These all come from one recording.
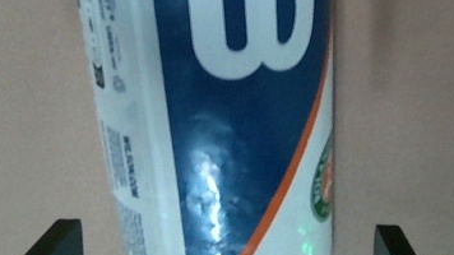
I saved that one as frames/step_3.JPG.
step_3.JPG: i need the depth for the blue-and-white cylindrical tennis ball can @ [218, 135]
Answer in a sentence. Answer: Its depth is about 12.5 centimeters.
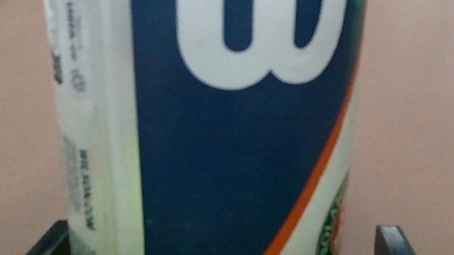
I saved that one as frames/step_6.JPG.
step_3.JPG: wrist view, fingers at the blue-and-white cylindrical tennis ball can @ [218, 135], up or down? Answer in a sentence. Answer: The answer is up.
